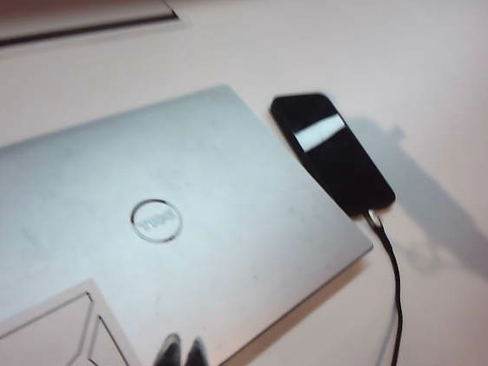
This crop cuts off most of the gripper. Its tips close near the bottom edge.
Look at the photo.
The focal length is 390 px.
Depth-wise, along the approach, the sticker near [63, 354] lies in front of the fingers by 9.9 cm.
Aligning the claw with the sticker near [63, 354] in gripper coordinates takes 8.8 cm left and 12.0 cm down.
